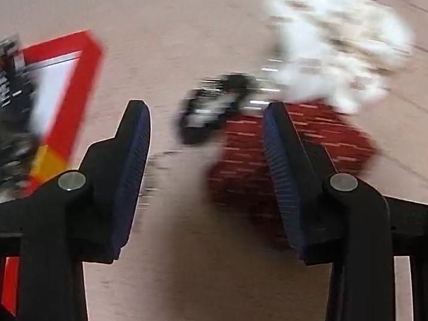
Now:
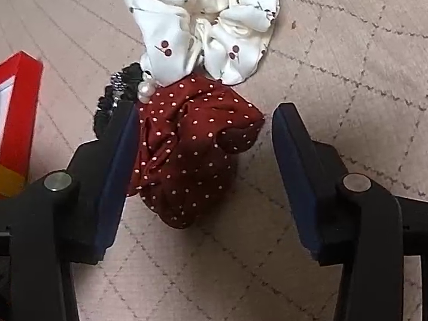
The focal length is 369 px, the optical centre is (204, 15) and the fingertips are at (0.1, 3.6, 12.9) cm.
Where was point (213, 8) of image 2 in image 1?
[346, 37]
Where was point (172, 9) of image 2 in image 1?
[312, 29]
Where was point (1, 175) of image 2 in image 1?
[45, 158]
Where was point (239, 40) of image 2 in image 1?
[363, 73]
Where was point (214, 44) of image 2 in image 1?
[333, 70]
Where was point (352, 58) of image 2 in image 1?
out of view
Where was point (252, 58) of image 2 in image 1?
[374, 92]
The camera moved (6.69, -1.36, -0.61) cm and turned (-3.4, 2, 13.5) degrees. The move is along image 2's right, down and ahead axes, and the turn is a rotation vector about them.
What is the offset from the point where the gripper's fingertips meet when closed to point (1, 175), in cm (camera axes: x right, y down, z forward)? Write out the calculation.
Match in image 1: (45, 158)
Lens distortion: too large to triangulate
Estimated depth: about 24.5 cm
Right of the camera: about -16.5 cm
Down from the camera: about 12.9 cm
Offset = (right, down, depth) - fingertips = (-16.5, 12.9, 24.5) - (0.1, 3.6, 12.9) = (-16.6, 9.3, 11.6) cm
Is that point where the fingertips would close? no
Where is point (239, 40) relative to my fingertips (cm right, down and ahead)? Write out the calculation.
Match in image 1: (363, 73)
Lens distortion: too large to triangulate
Estimated depth: about 19.7 cm
Right of the camera = (x - centre x) * depth / focal length = (239 - 204) * 19.7 / 369 = 1.9 cm
Down from the camera = (y - centre y) * depth / focal length = (40 - 15) * 19.7 / 369 = 1.3 cm
Offset = (right, down, depth) - fingertips = (1.9, 1.3, 19.7) - (0.1, 3.6, 12.9) = (1.8, -2.3, 6.8) cm
Is that point where the fingertips would close? no
